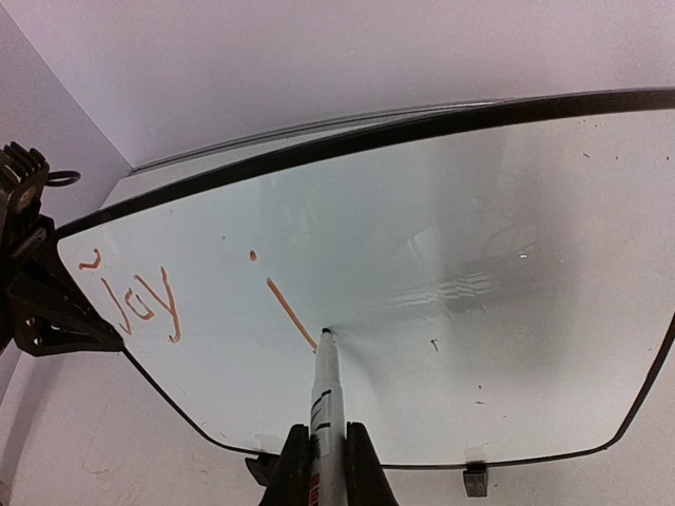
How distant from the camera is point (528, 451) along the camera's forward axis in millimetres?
170

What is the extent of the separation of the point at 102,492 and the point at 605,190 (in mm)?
478

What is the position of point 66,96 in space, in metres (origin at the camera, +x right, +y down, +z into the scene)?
(-0.592, -0.360, 0.616)

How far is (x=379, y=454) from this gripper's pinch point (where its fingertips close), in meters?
0.142

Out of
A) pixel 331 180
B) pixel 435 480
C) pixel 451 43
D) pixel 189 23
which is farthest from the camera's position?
pixel 189 23

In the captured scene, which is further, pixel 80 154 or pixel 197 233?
pixel 80 154

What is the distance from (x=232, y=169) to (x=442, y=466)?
0.217 m

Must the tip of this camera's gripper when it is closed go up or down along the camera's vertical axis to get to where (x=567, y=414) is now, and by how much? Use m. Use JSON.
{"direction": "down", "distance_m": 0.027}

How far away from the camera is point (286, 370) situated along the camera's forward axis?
0.550 ft

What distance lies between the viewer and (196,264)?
0.136 m

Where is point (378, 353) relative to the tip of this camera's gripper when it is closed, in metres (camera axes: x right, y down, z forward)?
(0.017, -0.012, 0.049)

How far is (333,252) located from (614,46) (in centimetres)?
50.5

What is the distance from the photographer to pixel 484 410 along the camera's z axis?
5.98 inches

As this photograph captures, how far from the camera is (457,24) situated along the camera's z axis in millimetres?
383

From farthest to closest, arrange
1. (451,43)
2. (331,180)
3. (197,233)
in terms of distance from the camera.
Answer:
(451,43) → (197,233) → (331,180)

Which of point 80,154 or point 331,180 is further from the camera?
point 80,154

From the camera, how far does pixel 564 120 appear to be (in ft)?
0.235

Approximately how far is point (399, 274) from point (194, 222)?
73 millimetres

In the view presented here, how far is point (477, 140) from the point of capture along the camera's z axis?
8.2 centimetres

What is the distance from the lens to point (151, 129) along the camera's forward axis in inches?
26.68

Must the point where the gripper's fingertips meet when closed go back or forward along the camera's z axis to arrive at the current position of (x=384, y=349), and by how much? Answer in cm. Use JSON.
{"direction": "forward", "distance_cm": 4.6}

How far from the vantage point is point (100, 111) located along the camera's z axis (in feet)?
2.155

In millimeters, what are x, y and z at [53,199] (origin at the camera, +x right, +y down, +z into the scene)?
(-587, -120, 613)

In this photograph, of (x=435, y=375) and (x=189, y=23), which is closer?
(x=435, y=375)

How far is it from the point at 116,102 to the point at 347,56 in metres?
0.501

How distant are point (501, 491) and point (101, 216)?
280 millimetres

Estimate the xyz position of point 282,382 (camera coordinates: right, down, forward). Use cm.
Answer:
(-2.4, 6.4, 17.6)
